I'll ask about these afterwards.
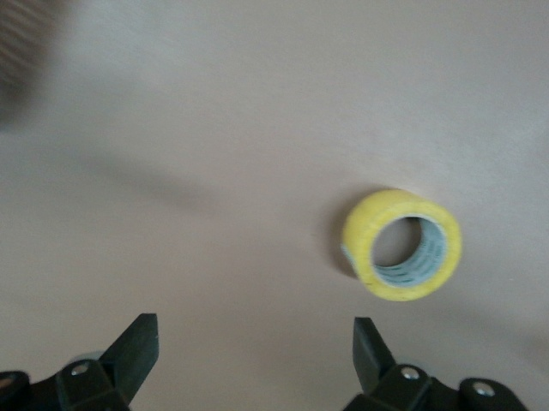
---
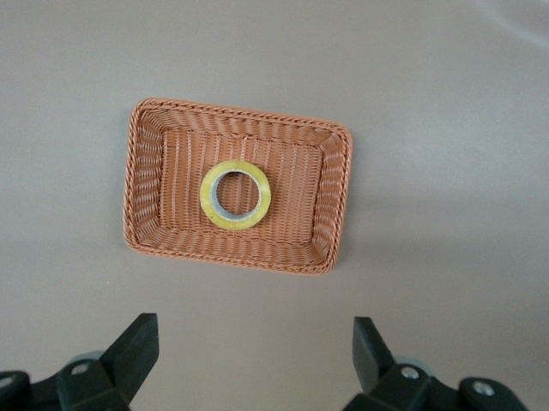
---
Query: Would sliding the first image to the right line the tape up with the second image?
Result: no
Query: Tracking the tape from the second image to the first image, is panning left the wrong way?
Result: yes
